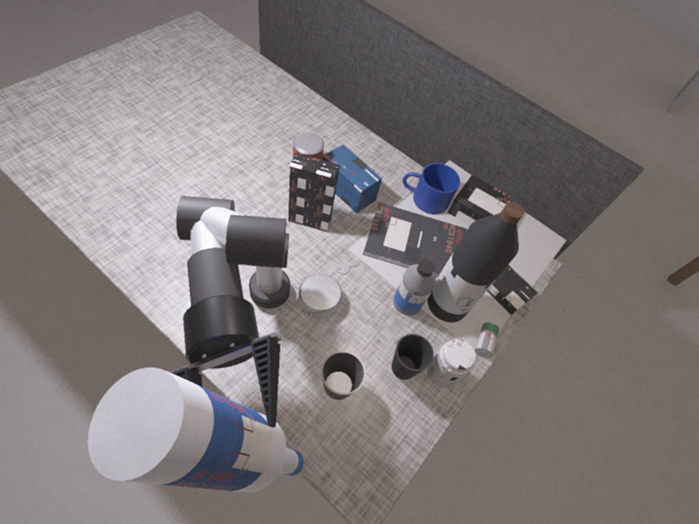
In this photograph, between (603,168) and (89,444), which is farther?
(603,168)

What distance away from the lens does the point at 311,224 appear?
96.8cm

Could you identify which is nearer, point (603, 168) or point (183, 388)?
point (183, 388)

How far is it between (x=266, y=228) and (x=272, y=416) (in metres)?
0.206

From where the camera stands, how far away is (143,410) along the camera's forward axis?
0.315 meters

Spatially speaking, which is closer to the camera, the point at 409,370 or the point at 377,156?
the point at 409,370

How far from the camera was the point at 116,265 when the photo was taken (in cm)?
86.7

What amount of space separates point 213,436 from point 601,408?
168.1 centimetres

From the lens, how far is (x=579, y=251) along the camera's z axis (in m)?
1.996

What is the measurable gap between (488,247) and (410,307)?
0.746ft

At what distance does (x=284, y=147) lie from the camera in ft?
3.598

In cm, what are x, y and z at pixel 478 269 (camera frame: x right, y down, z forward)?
(21.2, 1.2, 73.2)

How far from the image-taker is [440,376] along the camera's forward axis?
0.787 m

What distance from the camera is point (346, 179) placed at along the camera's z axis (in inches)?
38.20

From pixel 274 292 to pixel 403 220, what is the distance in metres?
0.344

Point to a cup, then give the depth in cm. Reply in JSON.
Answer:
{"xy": [342, 374], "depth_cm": 81.0}

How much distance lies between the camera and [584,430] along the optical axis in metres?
1.560

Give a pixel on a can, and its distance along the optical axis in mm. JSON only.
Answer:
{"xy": [320, 296], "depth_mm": 853}

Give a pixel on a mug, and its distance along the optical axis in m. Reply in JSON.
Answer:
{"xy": [438, 181], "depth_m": 1.070}

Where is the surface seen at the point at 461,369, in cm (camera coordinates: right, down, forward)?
(18.7, 18.0, 74.0)
